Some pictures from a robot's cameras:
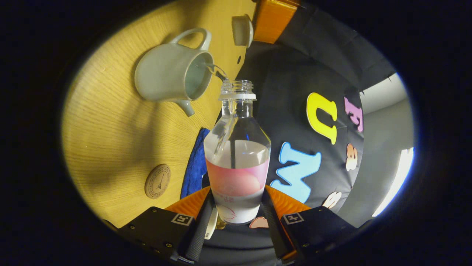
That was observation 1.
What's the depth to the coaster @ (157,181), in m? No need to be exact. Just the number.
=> 0.16
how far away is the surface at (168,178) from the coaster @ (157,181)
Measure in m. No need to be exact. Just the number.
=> 0.05
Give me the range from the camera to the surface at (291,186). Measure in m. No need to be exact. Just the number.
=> 0.47
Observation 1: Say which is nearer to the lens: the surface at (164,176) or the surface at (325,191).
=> surface at (164,176)
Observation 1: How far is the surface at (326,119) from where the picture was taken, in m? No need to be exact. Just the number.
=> 0.56
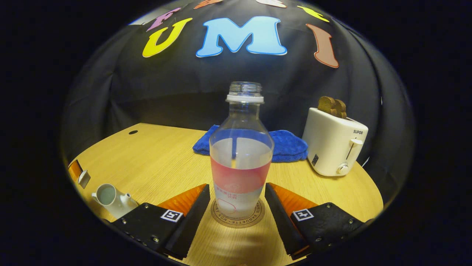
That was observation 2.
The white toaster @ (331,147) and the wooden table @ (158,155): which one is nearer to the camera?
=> white toaster
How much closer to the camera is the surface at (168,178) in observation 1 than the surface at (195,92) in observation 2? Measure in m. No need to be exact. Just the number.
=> 0.19
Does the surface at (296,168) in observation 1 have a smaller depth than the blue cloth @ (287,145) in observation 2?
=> No.
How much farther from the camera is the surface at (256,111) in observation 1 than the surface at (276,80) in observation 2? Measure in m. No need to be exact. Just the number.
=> 0.21
